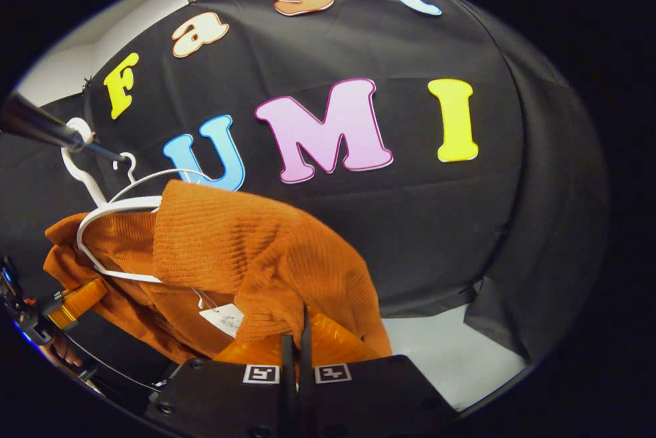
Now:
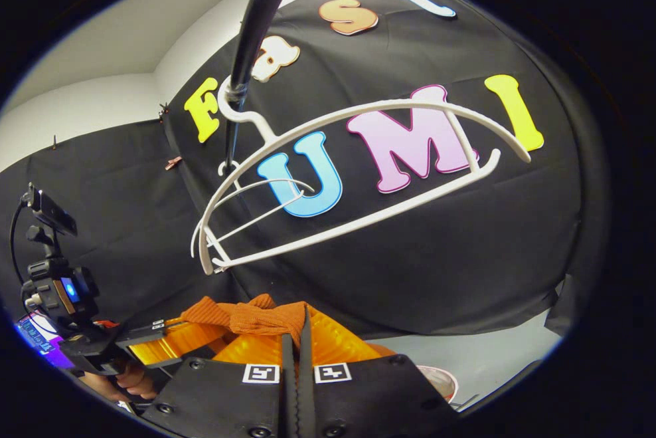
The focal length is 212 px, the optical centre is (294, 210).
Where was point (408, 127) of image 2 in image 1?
[321, 119]
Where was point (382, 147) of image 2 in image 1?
[289, 137]
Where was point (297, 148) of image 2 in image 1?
[202, 130]
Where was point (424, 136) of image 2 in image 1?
[336, 131]
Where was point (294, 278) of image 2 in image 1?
hidden
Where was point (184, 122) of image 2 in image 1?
[101, 97]
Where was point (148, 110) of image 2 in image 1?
[77, 85]
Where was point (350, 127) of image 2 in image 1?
[258, 113]
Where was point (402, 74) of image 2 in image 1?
[331, 63]
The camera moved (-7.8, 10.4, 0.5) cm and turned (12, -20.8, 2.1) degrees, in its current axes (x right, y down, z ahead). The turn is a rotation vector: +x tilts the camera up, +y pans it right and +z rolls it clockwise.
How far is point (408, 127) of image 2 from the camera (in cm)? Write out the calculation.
Match in image 1: (321, 119)
Lens distortion: too large to triangulate
Depth by eye ≈ 53.6 cm
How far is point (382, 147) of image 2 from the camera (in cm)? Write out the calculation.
Match in image 1: (289, 137)
Lens distortion: too large to triangulate
Depth by eye ≈ 60.1 cm
